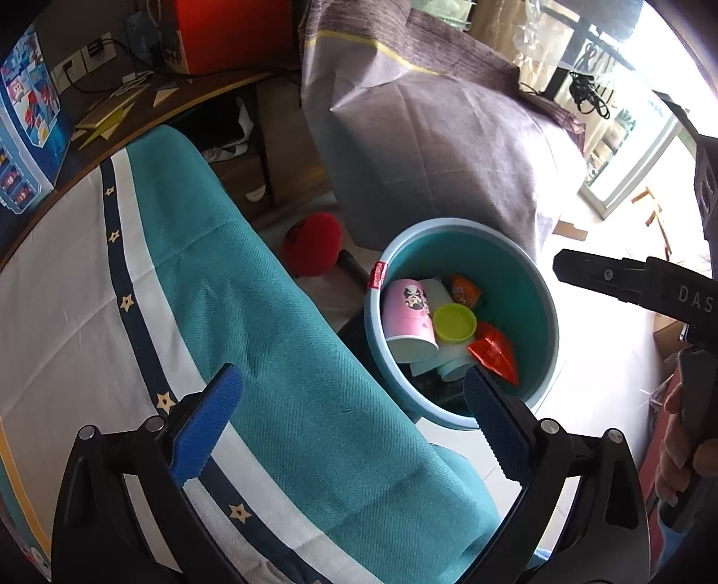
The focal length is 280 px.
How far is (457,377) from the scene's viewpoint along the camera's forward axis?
0.31 meters

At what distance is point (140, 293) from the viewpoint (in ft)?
0.58

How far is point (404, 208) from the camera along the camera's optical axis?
38.0cm

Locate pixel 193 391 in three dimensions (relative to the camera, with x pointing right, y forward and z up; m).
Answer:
(-0.106, 0.155, -0.067)

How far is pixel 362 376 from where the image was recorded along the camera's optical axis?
0.18 meters

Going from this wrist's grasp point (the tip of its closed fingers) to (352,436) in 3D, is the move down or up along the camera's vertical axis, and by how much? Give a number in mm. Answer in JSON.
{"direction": "down", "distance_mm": 56}

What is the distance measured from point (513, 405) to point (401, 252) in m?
0.23

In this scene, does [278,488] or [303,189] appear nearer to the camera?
[278,488]

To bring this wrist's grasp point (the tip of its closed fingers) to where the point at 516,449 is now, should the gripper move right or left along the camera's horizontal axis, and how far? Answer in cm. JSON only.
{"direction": "right", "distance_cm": 5.0}

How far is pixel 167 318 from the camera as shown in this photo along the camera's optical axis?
174mm

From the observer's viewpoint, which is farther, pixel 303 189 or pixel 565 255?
pixel 303 189

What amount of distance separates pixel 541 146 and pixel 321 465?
510 mm

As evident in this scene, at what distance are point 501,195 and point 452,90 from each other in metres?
0.21

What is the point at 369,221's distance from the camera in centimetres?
48.0

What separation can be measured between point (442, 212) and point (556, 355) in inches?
9.02

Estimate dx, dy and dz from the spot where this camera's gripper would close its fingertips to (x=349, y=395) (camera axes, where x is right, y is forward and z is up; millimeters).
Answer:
(-1, 37, -31)

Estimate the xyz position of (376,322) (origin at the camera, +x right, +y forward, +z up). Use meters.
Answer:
(0.022, 0.242, -0.027)

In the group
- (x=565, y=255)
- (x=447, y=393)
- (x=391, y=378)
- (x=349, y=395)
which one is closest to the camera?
(x=565, y=255)

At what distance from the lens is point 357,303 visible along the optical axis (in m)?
0.70

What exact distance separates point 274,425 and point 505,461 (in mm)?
134

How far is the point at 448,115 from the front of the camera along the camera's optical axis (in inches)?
12.63

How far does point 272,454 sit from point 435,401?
0.23 m

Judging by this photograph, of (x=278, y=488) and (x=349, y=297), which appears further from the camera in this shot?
(x=349, y=297)

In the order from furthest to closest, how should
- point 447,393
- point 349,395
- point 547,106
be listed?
point 547,106, point 447,393, point 349,395

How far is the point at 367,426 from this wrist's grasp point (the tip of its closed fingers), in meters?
0.06

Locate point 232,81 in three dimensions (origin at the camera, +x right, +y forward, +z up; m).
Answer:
(-0.178, 0.298, 0.316)

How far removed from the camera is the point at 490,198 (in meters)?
0.30
